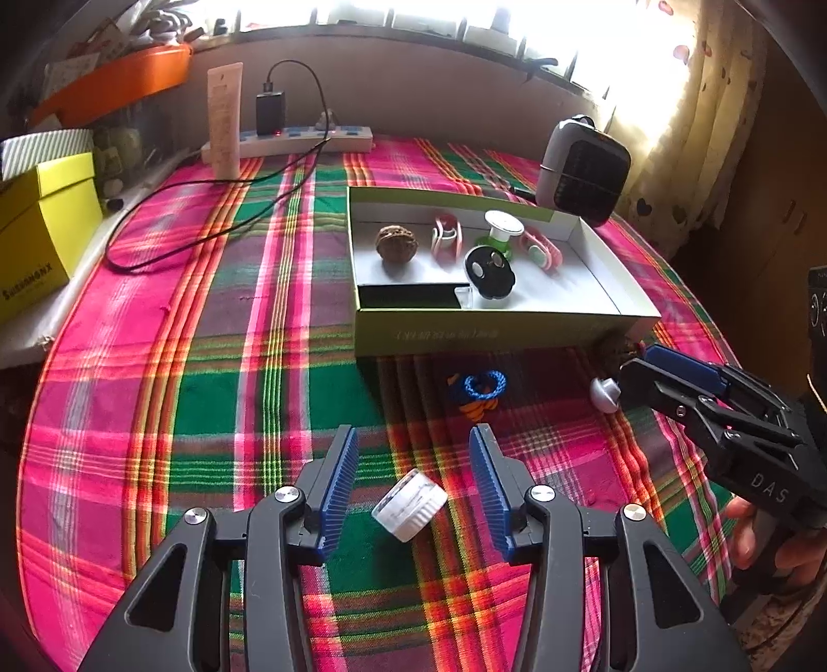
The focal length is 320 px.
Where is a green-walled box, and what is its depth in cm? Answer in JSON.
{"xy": [491, 331], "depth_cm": 17.4}
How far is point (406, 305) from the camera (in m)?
0.170
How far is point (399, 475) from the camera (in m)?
0.139
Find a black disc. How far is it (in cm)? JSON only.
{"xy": [489, 272], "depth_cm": 21.2}
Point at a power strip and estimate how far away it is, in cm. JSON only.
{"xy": [305, 140], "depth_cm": 35.2}
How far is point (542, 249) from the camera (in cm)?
25.7
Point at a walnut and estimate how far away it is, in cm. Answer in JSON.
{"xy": [396, 243], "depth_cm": 21.1}
